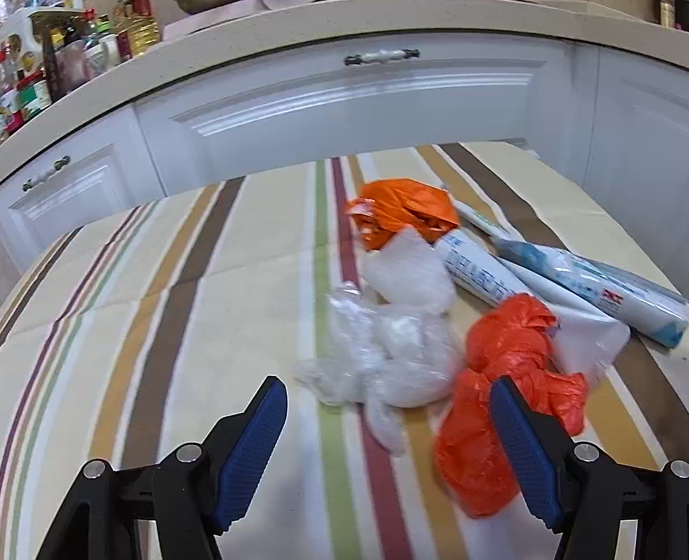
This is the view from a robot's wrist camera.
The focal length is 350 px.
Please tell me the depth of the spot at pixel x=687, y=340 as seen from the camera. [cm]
14.0 centimeters.
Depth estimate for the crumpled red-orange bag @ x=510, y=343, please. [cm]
The camera is 12.8 centimeters from the crumpled red-orange bag @ x=510, y=343.
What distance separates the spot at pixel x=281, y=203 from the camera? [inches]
It's about 14.2 inches away.
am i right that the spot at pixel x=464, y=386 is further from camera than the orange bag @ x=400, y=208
No
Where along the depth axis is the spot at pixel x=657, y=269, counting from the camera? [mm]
The spot at pixel x=657, y=269 sits about 190 millimeters away.
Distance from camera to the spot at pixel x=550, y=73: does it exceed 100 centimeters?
No
